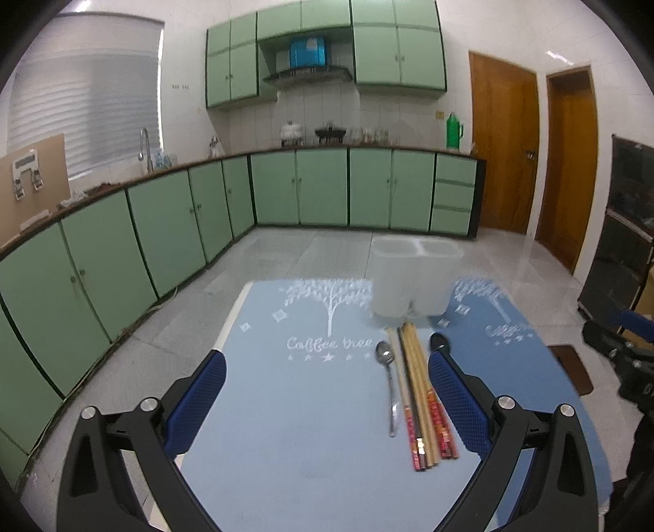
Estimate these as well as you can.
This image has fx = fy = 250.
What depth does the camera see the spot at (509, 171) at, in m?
2.007 m

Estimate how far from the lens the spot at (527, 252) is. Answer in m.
1.859 m

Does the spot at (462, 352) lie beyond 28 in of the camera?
nope

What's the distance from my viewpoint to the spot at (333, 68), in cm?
158.4 cm

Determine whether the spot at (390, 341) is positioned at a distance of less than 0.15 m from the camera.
nope

